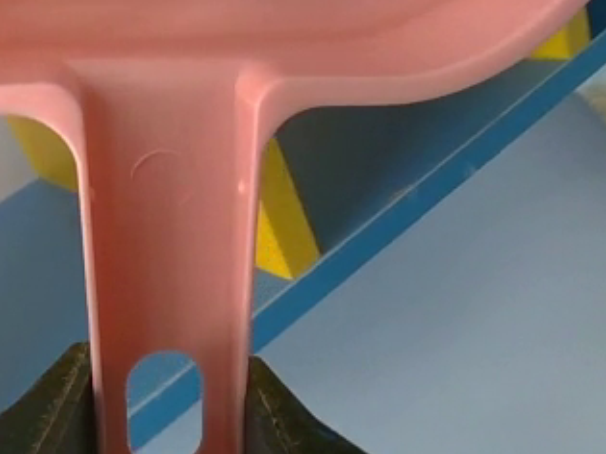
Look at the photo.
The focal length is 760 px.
[request] Of the spot at pixel (341, 304) and the spot at pixel (149, 164), which is a longer way from the camera?
[reply] The spot at pixel (341, 304)
[request] Between the spot at pixel (6, 441) and the spot at pixel (462, 25), how far is it?
[reply] 8.6 cm
[request] What's the distance from my viewpoint to the spot at pixel (462, 25)?
[reply] 11.7 cm
[request] Distance of the spot at pixel (512, 404) from the lens?
[reply] 39.8 cm
[request] How far is the spot at pixel (6, 441) from where the picture was taken?
[reply] 8.7 cm
[request] What's the depth of the spot at pixel (72, 356) in this frame?
[reply] 12.4 cm
